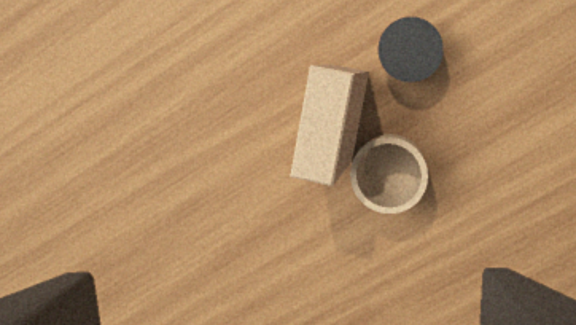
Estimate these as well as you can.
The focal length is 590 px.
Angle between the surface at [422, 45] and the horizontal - 0°
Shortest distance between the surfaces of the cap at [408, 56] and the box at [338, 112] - 0.3 in
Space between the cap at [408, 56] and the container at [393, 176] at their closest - 0.9 in
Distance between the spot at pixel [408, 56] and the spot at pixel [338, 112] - 1.9 in
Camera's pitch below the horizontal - 73°
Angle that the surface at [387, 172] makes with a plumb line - 90°
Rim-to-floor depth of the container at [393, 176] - 0.8 in
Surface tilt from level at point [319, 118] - 0°
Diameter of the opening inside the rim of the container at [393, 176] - 1.1 in
